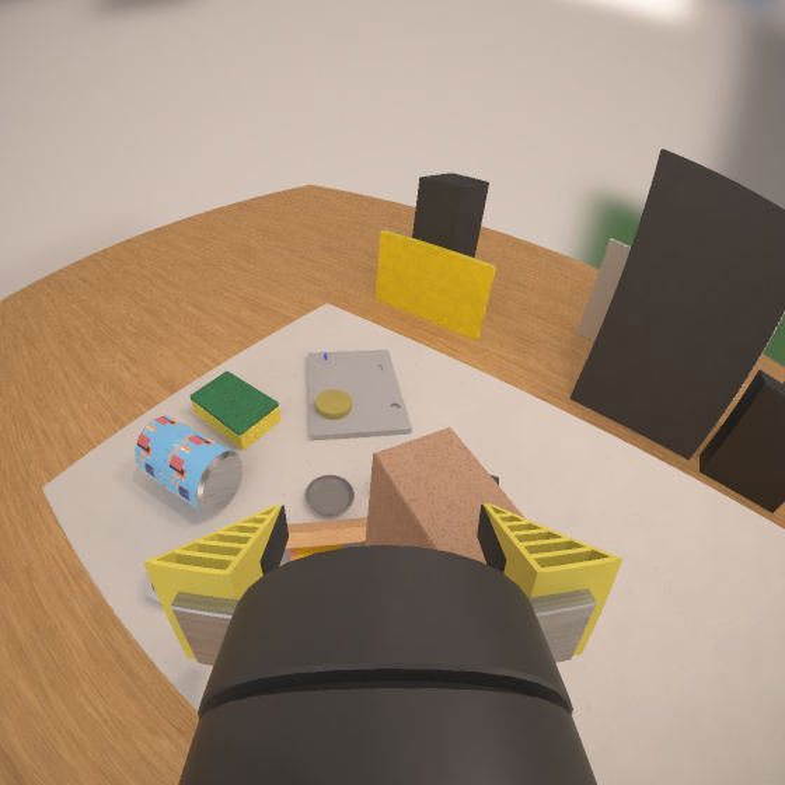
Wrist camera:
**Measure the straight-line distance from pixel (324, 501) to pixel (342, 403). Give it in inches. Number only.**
5.6

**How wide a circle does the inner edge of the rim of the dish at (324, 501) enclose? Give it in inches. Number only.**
2.0

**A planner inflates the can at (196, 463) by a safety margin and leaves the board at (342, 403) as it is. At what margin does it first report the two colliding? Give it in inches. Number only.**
3.9

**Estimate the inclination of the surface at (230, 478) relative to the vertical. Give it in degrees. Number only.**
0

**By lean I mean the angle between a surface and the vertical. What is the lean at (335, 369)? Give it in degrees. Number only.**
90

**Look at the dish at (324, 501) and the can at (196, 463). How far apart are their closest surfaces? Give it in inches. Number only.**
2.9

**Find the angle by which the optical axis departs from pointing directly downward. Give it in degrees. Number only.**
49

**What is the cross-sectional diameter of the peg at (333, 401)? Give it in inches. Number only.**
1.9

